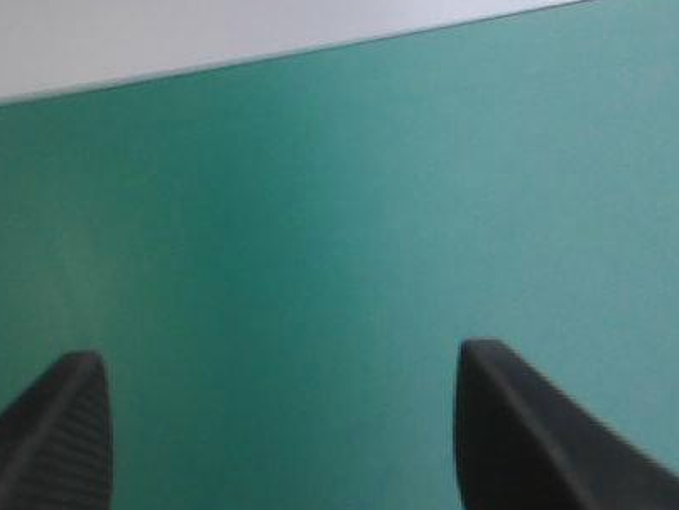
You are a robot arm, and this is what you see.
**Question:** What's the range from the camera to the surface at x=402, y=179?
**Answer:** 472 millimeters

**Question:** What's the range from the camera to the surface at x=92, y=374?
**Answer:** 108 millimeters

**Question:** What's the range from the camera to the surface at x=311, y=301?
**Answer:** 444 millimeters

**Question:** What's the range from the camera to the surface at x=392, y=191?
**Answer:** 469 millimeters

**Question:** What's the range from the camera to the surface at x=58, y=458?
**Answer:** 96 millimeters

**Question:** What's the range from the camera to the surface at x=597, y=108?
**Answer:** 479 millimeters

